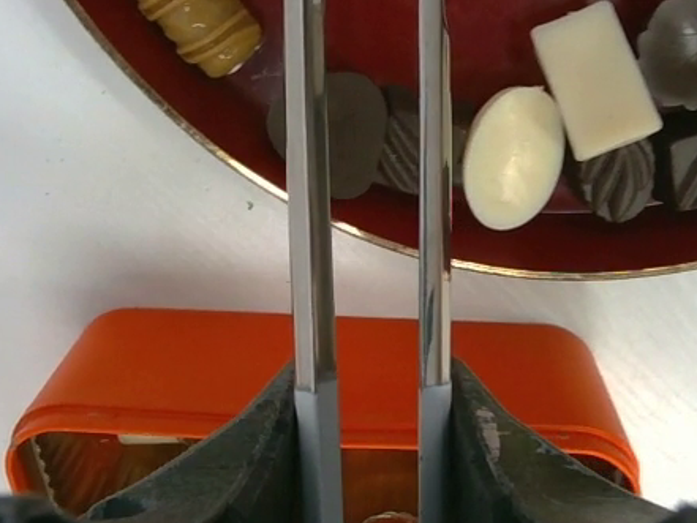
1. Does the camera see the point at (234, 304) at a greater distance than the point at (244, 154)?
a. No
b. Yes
b.
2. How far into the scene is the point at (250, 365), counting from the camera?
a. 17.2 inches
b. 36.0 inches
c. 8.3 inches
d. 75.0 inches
c.
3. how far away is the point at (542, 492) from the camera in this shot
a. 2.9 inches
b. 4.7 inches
a.
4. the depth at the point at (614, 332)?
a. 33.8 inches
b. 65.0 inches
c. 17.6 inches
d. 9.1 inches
d.
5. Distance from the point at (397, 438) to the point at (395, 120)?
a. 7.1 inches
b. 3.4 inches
b.
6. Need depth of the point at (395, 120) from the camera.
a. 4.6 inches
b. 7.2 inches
b.
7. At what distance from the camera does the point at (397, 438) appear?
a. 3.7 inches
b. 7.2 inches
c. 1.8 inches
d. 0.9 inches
b.
